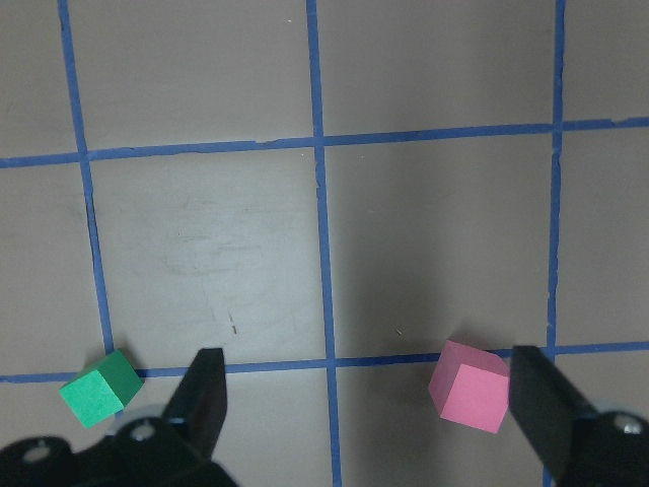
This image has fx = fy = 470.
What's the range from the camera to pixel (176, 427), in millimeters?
Pixel (176, 427) sits about 108 mm away.
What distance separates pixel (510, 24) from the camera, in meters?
Roughly 0.456 m.
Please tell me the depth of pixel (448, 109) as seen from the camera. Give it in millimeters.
Roughly 468 mm.
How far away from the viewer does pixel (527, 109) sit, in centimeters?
Its depth is about 46.9 cm.
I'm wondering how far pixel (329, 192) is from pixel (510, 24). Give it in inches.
Around 9.4 in.
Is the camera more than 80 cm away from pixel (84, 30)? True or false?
False.
